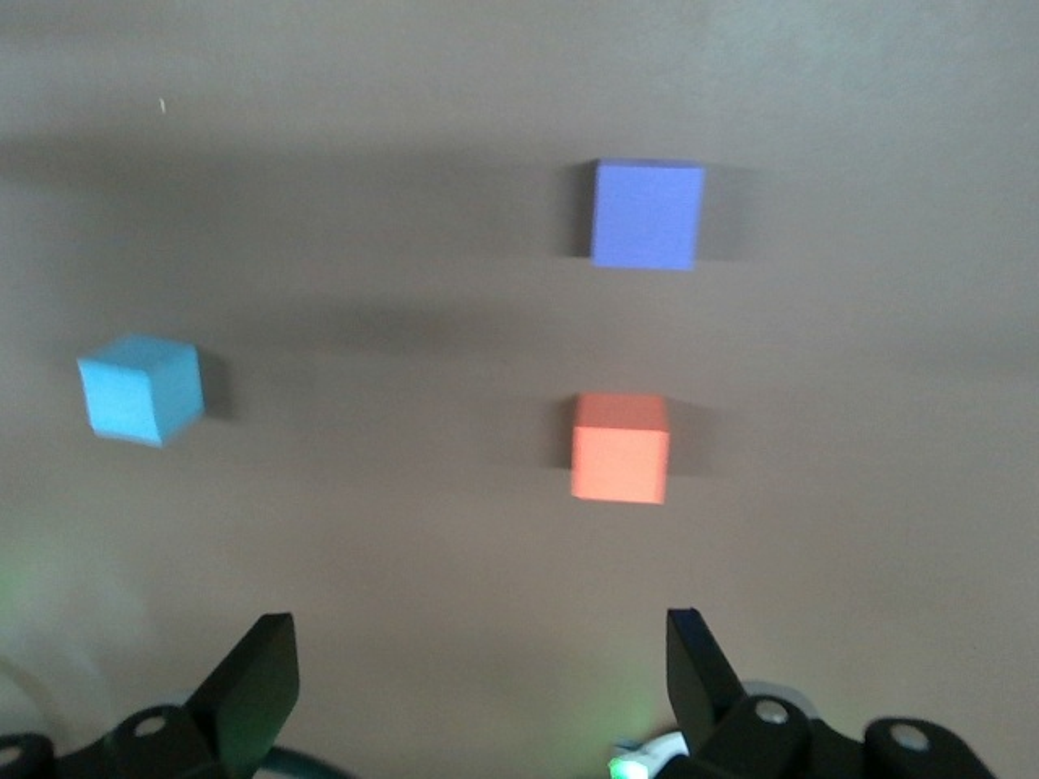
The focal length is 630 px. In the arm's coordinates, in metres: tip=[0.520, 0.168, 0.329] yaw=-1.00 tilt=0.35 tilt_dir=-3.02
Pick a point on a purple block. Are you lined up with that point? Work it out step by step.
Purple block: at (645, 213)
Going straight down, the gripper lands at: (574, 288)
Gap right in the picture ~ 0.044 m
Gap up in the picture ~ 0.063 m
Picture right, in the arm's axes = (cos(yaw), sin(yaw)) = (cos(-1.00), sin(-1.00)) = (0.540, -0.841)
Picture up, in the arm's axes = (-sin(yaw), cos(yaw)) = (0.841, 0.540)
Move = gap right * picture right + gap up * picture up = 0.044 * (0.540, -0.841) + 0.063 * (0.841, 0.540) = (0.077, -0.003) m
New position = tip + move = (0.520, 0.168) + (0.077, -0.003) = (0.597, 0.165) m
Distance to move = sqrt(0.077**2 + (-0.003)**2) = 0.077 m
Lined up (within 0.02 m)? 0.077 >= 0.02, so no
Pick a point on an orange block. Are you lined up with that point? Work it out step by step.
Orange block: at (620, 447)
Going straight down, the gripper lands at: (574, 288)
Gap right in the picture ~ 0.040 m
Gap up in the picture ~ -0.097 m
Picture right, in the arm's axes = (cos(yaw), sin(yaw)) = (cos(-1.00), sin(-1.00)) = (0.540, -0.841)
Picture up, in the arm's axes = (-sin(yaw), cos(yaw)) = (0.841, 0.540)
Move = gap right * picture right + gap up * picture up = 0.040 * (0.540, -0.841) + (-0.097) * (0.841, 0.540) = (-0.060, -0.086) m
New position = tip + move = (0.520, 0.168) + (-0.060, -0.086) = (0.460, 0.082) m
Distance to move = sqrt((-0.060)**2 + (-0.086)**2) = 0.105 m
Lined up (within 0.02 m)? 0.105 >= 0.02, so no
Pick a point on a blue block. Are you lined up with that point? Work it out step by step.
Blue block: at (145, 390)
Going straight down, the gripper lands at: (574, 288)
Gap right in the picture ~ -0.318 m
Gap up in the picture ~ -0.074 m
Picture right, in the arm's axes = (cos(yaw), sin(yaw)) = (cos(-1.00), sin(-1.00)) = (0.540, -0.841)
Picture up, in the arm's axes = (-sin(yaw), cos(yaw)) = (0.841, 0.540)
Move = gap right * picture right + gap up * picture up = -0.318 * (0.540, -0.841) + (-0.074) * (0.841, 0.540) = (-0.234, 0.227) m
New position = tip + move = (0.520, 0.168) + (-0.234, 0.227) = (0.286, 0.395) m
Distance to move = sqrt((-0.234)**2 + 0.227**2) = 0.326 m
Lined up (within 0.02 m)? 0.326 >= 0.02, so no
